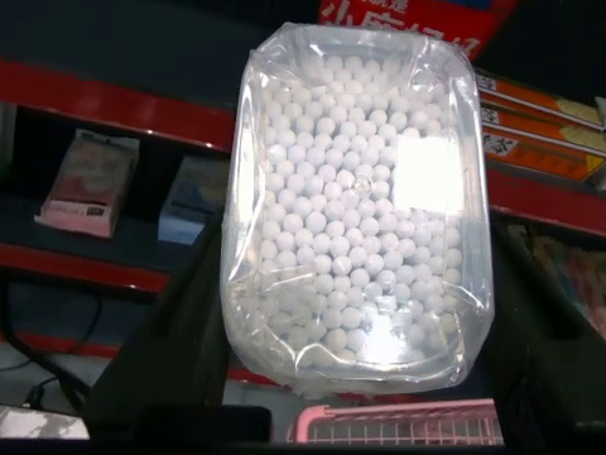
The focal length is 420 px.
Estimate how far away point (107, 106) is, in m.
0.39
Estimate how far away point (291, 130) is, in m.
0.09
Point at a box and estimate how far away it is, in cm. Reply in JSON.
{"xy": [559, 149], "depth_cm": 41.6}
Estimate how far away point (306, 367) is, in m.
0.08
